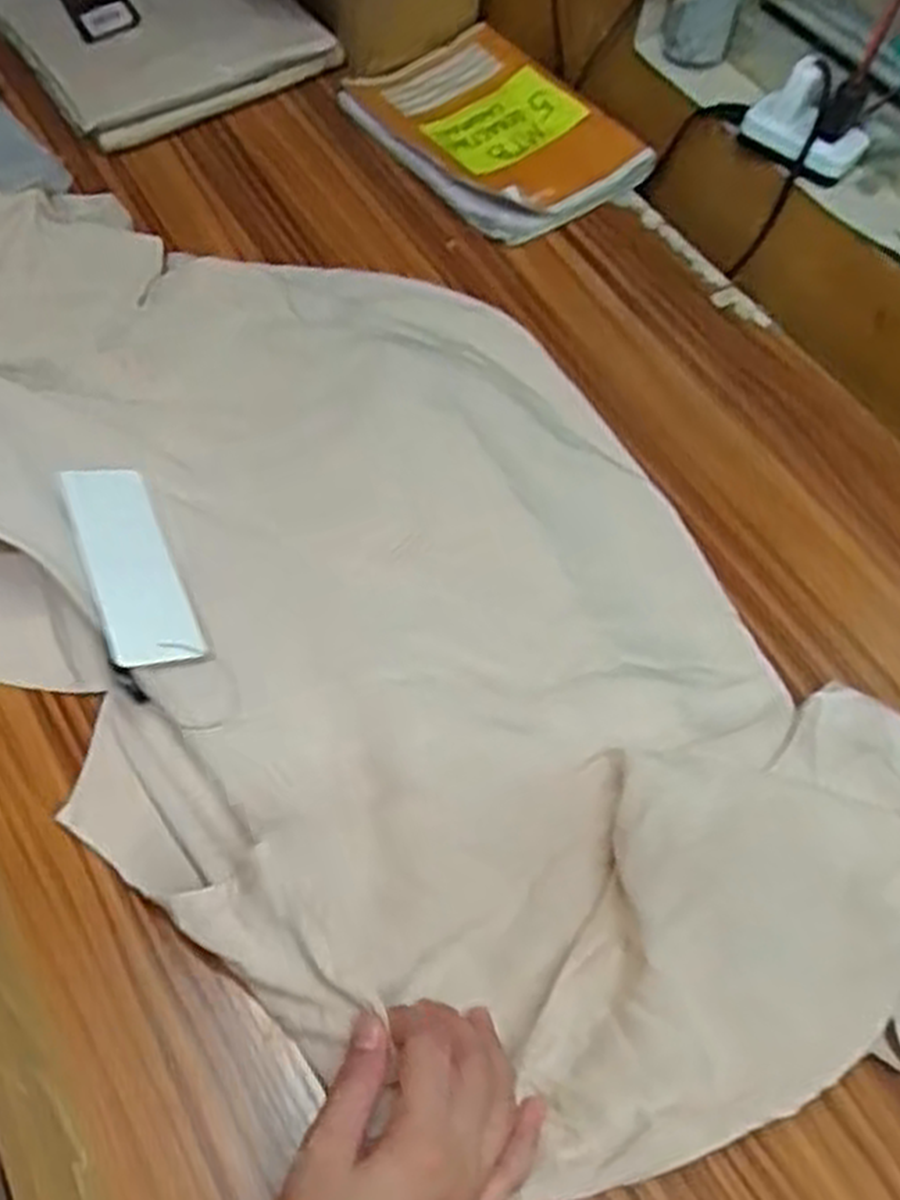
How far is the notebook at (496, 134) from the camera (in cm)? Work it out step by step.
Opposite edges: (338, 92), (654, 164)
Real size ≈ 23.9 cm
Size in the image = sqrt((654 - 338)^2 + (164 - 92)^2) = 324 px
Focal length ≈ 1070 px
Depth = focal length * real size / size in the image = 1070 * 23.9 / 324 = 78.9 cm
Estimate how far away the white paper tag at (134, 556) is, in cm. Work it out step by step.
Opposite edges: (103, 470), (162, 666)
Real size ≈ 10.6 cm
Size in the image = sqrt((162 - 103)^2 + (666 - 470)^2) = 205 px
Depth = focal length * real size / size in the image = 1070 * 10.6 / 205 = 55.3 cm
